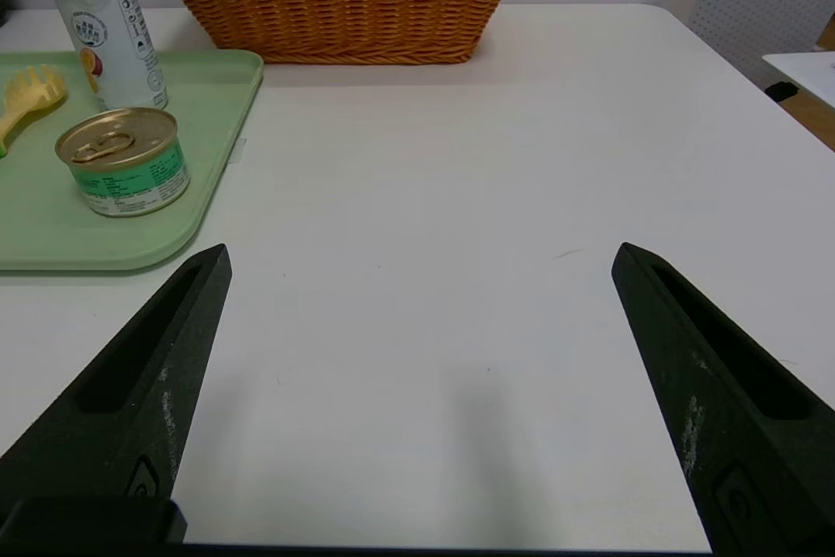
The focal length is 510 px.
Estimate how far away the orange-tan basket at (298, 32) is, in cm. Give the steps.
True size ~ 23.0 cm
Opposite edges: (208, 32), (482, 32)
Size in pixels = 482 - 208 = 274 px
Distance = focal length * true size / size in pixels = 510 * 23.0 / 274 = 42.8 cm
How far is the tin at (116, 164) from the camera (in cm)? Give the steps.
True size ~ 5.5 cm
Opposite edges: (74, 175), (180, 150)
Size in pixels = sqrt((180 - 74)**2 + (175 - 150)**2) = 109 px
Distance = focal length * true size / size in pixels = 510 * 5.5 / 109 = 25.7 cm
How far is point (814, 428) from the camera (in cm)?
7.4
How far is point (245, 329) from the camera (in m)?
0.227
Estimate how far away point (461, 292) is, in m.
0.241
